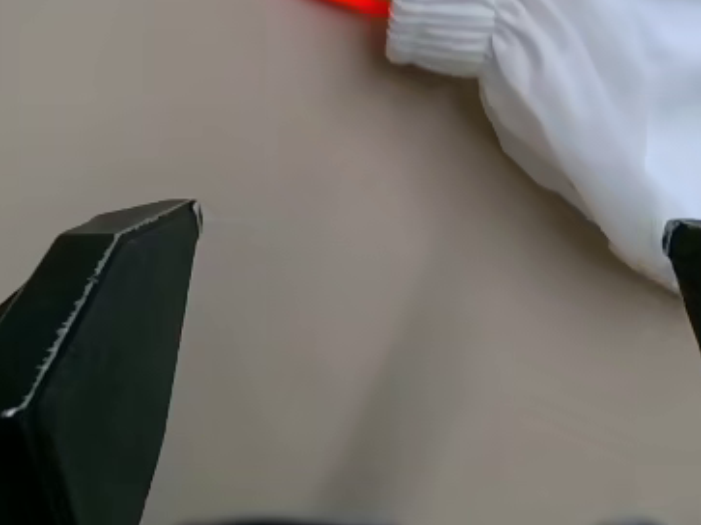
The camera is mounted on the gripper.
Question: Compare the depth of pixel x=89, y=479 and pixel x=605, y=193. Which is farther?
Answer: Pixel x=605, y=193

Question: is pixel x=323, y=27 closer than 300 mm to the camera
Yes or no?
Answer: Yes

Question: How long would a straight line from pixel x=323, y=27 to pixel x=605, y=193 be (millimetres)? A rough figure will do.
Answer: 83 mm

